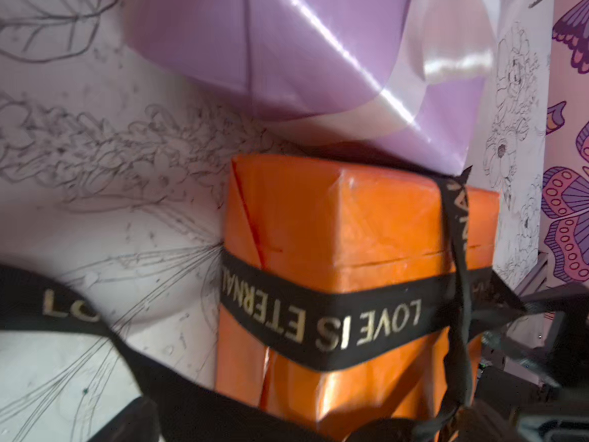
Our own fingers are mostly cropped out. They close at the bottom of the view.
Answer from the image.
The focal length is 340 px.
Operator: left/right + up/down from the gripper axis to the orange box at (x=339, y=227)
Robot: right by 9 mm, then up by 40 mm
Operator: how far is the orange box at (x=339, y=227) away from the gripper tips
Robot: ~52 mm
